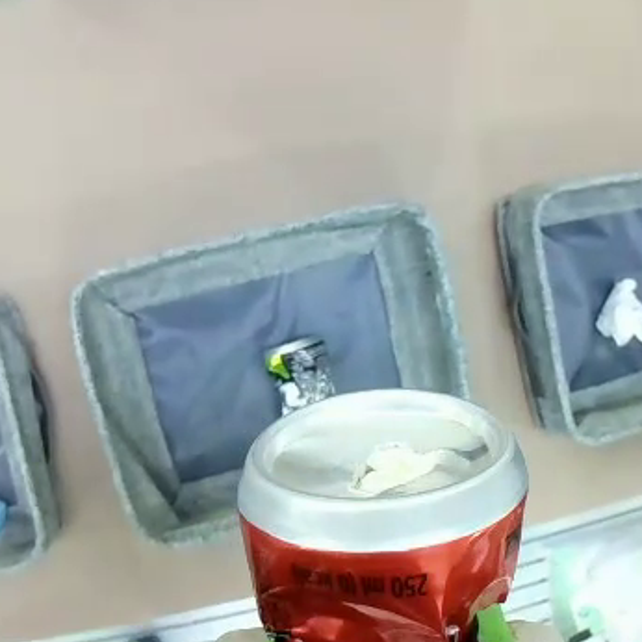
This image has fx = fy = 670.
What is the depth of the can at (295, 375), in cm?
54.8
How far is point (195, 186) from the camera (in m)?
0.544
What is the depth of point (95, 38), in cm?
50.2
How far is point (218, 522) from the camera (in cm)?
52.8
